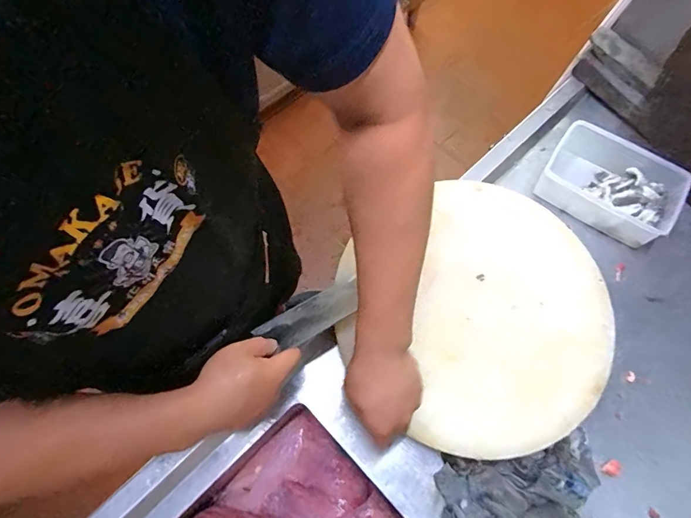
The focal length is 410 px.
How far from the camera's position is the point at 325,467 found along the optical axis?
612 millimetres

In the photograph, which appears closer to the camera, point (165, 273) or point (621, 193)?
point (165, 273)

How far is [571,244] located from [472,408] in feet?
0.93

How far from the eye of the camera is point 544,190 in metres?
0.67

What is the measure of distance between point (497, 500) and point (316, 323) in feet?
0.98

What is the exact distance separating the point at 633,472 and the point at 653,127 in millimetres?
559

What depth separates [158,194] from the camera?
290mm

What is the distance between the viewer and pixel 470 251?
1.980 ft

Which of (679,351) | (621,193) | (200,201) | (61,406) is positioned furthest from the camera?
(621,193)

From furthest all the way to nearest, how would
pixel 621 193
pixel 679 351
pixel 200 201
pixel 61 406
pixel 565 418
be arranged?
pixel 621 193
pixel 679 351
pixel 565 418
pixel 61 406
pixel 200 201

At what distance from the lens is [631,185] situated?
0.66m

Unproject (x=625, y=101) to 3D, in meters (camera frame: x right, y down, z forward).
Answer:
(0.512, -0.288, 0.734)

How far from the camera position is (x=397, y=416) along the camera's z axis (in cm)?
43.9

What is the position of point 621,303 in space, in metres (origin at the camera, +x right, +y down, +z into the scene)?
(0.428, 0.069, 0.624)

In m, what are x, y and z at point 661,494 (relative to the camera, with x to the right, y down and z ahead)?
(0.415, 0.309, 0.527)

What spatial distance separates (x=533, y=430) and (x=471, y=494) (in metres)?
0.11

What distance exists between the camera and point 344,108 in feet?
1.13

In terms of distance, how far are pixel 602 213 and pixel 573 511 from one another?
42.0cm

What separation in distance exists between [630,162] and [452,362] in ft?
1.52

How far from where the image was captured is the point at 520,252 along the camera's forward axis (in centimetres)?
59.5

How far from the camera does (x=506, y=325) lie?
567mm

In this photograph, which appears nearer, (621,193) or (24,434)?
(24,434)

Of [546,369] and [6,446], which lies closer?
[6,446]
